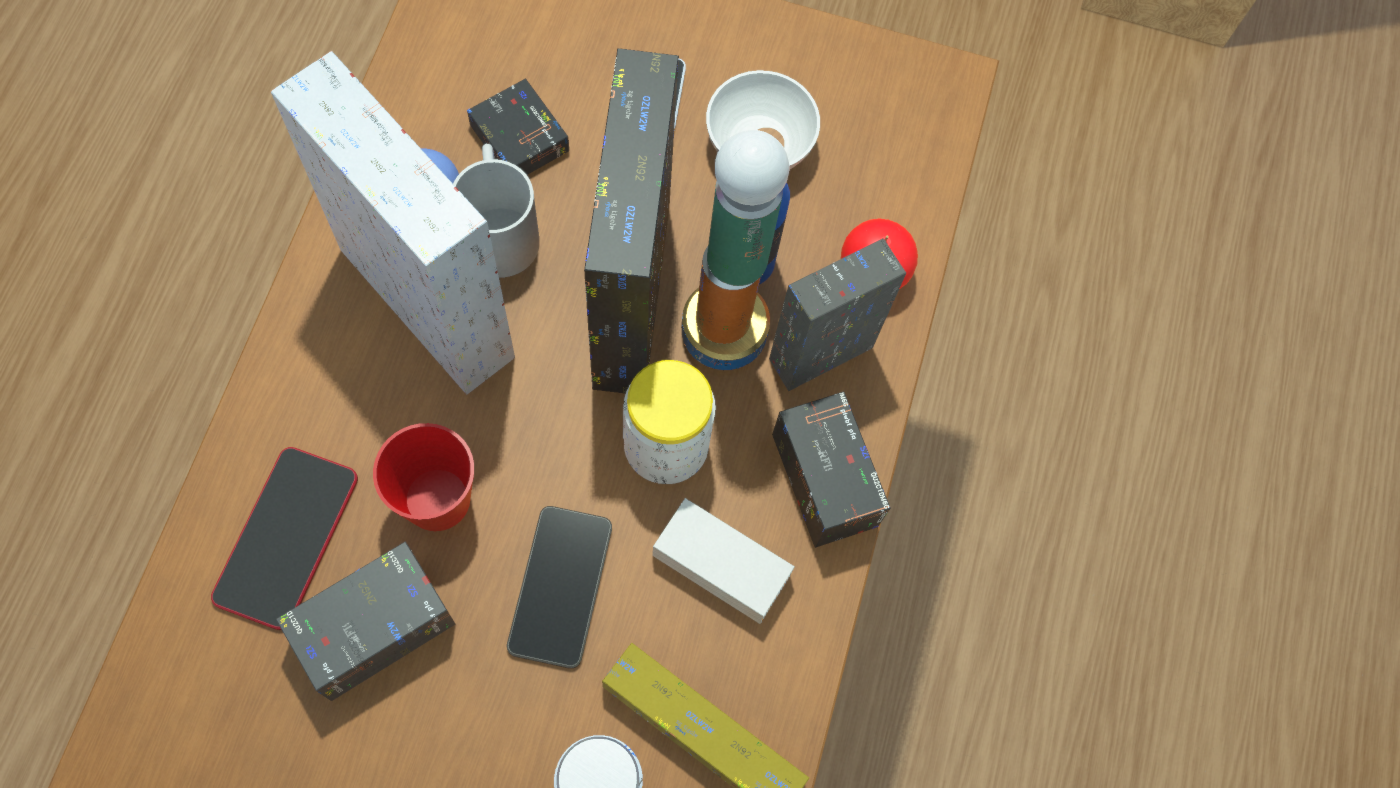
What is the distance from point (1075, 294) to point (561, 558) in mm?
1352

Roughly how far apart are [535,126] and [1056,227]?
49.46 inches

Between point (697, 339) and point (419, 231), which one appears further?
point (697, 339)

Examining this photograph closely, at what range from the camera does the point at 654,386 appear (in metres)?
1.21

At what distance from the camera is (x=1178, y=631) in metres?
2.15

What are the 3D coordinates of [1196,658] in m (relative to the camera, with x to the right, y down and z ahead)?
(0.767, 0.408, 2.142)

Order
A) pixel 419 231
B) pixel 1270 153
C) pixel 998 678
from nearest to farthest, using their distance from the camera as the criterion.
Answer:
pixel 419 231 < pixel 998 678 < pixel 1270 153

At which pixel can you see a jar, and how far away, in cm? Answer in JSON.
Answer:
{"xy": [668, 421], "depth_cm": 119.5}

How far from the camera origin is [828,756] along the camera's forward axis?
2064 millimetres

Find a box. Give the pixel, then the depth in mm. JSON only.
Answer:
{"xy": [835, 313], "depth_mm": 1202}

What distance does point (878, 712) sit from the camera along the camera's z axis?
209.0cm

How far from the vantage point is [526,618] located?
4.113 ft

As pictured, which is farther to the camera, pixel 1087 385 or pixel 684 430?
pixel 1087 385

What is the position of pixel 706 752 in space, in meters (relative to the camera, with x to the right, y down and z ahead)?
(0.006, 0.308, 1.191)

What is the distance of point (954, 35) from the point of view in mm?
2510

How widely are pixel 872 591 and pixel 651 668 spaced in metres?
0.99

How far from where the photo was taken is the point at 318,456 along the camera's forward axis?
129.7 centimetres

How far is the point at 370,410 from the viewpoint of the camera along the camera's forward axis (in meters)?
1.32

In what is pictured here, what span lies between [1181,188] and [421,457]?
5.398ft
